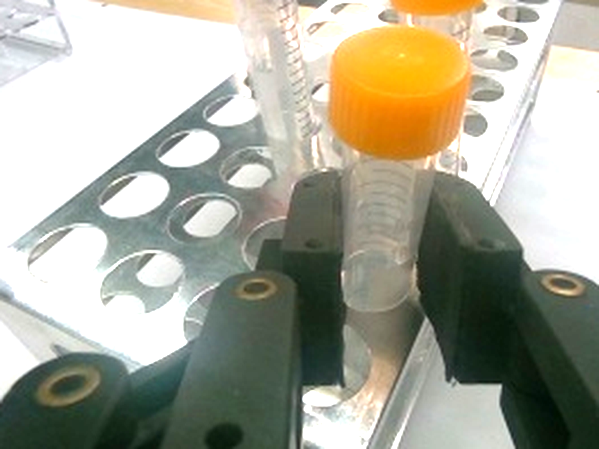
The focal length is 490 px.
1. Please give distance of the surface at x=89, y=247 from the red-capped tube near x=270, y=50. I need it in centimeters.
I'd say 7 cm.
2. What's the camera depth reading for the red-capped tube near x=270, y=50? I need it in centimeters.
Roughly 13 cm from the viewpoint.
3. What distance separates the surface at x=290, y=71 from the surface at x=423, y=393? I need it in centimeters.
12 cm
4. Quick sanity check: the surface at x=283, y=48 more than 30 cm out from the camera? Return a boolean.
False
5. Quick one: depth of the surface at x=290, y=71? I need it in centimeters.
Looks like 14 cm.
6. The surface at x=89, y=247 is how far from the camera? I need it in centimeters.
13 cm or so.
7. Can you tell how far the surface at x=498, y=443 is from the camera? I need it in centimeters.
I'd estimate 15 cm.
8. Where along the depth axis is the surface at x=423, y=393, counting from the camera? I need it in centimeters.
About 17 cm.
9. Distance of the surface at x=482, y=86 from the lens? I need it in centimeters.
Estimated at 17 cm.
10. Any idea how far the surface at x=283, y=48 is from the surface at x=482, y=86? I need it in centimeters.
Best guess: 8 cm.
